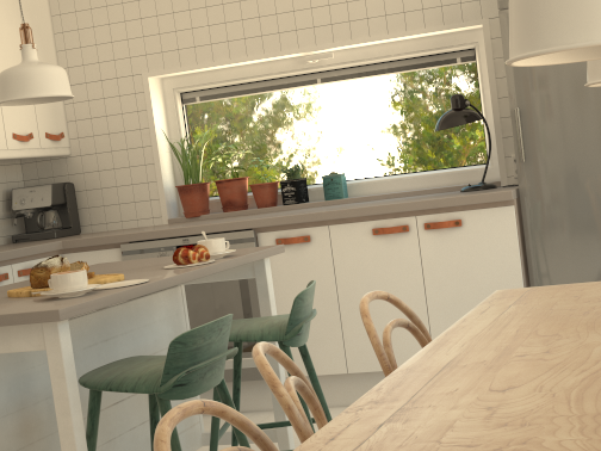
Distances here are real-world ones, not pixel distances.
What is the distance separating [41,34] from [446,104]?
2211 mm

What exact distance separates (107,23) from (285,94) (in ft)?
3.40

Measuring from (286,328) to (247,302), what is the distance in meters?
1.70

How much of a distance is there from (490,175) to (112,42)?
216 cm

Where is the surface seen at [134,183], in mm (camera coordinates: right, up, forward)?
(-893, 228, 5862)

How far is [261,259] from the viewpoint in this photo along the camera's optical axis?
388 centimetres

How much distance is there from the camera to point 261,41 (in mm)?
5506

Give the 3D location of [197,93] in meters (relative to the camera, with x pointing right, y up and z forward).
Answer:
(-0.56, 0.72, 5.87)

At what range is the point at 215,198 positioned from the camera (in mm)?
5867

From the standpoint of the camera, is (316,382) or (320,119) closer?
(316,382)

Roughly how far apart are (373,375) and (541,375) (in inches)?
130

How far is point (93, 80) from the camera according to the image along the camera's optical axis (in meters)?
5.89

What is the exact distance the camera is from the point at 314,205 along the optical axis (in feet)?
18.0

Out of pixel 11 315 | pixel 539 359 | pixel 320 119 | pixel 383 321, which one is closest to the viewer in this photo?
pixel 539 359

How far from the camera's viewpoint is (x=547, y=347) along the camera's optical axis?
185cm

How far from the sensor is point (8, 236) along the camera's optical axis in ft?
19.5

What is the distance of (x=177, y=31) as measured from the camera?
18.6 ft

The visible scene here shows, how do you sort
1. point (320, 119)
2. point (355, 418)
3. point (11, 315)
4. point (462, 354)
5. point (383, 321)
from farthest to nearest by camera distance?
point (320, 119) → point (383, 321) → point (11, 315) → point (462, 354) → point (355, 418)

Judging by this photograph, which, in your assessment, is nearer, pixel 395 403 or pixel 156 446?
pixel 156 446

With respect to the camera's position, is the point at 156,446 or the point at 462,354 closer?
the point at 156,446

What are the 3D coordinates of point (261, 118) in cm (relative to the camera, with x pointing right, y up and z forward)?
(-20, 57, 574)

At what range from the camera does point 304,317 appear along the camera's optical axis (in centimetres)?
342

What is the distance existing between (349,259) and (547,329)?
9.30ft
